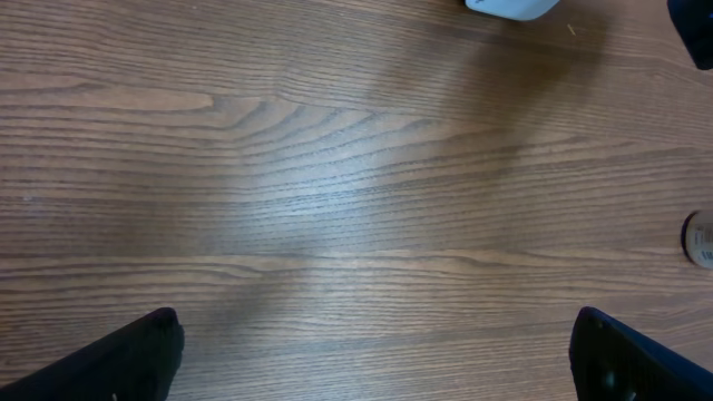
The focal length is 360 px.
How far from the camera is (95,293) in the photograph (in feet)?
0.82

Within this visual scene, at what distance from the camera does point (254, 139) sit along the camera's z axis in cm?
28.6

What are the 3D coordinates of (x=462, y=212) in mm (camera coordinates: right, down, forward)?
(98, 10, 337)

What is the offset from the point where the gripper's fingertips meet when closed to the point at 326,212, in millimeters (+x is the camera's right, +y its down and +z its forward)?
(-24, -25, 205)

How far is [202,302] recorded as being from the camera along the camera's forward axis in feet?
0.89

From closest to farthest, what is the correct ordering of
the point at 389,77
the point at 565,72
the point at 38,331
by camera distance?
the point at 38,331, the point at 389,77, the point at 565,72

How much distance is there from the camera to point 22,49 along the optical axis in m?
0.24

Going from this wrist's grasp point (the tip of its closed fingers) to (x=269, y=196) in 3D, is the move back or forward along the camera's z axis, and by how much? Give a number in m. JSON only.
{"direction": "forward", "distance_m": 0.192}

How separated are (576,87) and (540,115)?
0.06 metres

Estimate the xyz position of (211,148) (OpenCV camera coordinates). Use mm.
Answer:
(-112, -41, 276)

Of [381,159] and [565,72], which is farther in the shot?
[565,72]

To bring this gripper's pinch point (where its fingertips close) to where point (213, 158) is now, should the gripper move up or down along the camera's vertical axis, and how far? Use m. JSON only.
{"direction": "up", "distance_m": 0.067}

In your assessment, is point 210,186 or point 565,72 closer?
point 210,186

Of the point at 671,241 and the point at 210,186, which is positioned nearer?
the point at 210,186

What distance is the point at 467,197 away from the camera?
1.113 ft

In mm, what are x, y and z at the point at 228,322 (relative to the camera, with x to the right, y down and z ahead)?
(-98, 92, 275)

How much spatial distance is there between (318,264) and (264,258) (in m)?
0.04

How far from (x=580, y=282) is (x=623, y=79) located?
23.4 centimetres

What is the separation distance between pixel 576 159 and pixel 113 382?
42.4cm

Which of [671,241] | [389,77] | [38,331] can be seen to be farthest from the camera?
[671,241]

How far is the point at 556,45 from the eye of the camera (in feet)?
1.24

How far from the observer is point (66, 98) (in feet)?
0.82

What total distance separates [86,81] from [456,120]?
29.8cm

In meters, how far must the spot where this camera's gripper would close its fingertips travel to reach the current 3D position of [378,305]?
0.22

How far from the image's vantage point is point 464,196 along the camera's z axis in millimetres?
339

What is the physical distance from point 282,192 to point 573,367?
0.783 ft

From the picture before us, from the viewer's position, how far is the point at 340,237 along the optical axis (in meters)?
0.30
